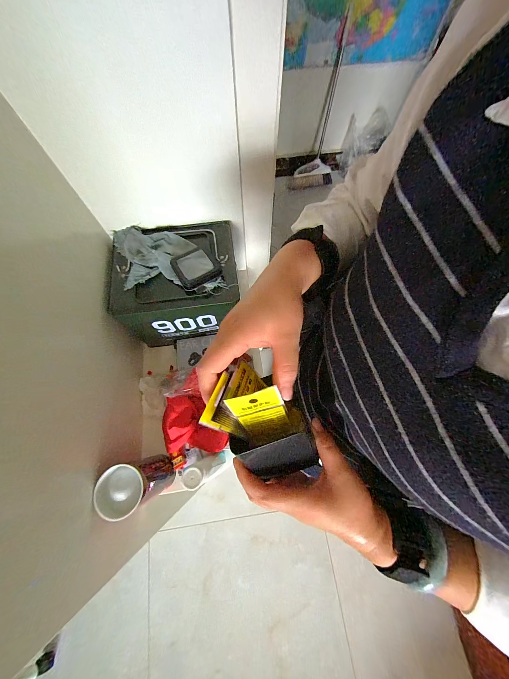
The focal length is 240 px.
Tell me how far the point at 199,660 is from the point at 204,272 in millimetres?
1531

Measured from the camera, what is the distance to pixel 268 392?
0.20 meters

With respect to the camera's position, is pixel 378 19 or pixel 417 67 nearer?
pixel 378 19

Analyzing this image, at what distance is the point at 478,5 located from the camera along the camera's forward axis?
0.480 ft

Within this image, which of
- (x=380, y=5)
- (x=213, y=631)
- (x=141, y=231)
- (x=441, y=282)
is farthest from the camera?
(x=380, y=5)

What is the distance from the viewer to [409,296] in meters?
0.17

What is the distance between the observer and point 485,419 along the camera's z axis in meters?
0.14

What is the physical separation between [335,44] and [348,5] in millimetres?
123

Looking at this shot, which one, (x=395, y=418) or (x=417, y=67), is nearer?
(x=395, y=418)

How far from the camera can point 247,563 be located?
110.8 centimetres

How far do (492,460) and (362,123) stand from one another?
2.23 metres

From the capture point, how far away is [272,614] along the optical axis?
1.04 metres

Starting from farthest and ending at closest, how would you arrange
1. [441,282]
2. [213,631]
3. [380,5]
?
1. [380,5]
2. [213,631]
3. [441,282]

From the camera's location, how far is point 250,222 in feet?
1.80

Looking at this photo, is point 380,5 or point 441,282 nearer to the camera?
point 441,282

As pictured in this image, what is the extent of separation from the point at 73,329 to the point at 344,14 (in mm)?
1911

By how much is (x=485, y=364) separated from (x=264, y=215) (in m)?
0.50

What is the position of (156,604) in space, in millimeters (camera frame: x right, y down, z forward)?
(-410, 1111, 1021)

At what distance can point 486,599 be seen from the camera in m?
0.21

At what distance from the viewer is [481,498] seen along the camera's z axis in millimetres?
140

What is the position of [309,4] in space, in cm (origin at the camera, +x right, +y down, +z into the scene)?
(23.5, -143.3, 103.9)

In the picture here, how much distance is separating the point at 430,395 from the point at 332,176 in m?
2.07

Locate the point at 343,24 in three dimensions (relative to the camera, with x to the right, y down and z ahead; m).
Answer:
(0.462, -1.624, 1.254)
